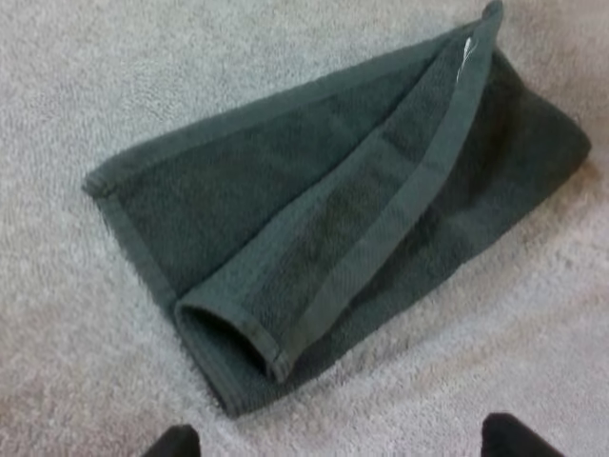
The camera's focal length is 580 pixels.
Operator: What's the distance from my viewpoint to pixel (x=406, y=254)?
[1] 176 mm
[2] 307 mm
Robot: 2
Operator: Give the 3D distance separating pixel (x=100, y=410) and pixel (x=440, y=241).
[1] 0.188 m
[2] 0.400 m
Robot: 1
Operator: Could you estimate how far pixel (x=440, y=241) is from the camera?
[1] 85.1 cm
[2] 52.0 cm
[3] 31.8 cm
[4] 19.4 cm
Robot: 3
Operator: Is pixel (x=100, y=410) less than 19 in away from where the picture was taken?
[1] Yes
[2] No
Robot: 1
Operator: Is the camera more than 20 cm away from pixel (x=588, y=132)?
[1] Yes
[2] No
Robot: 1
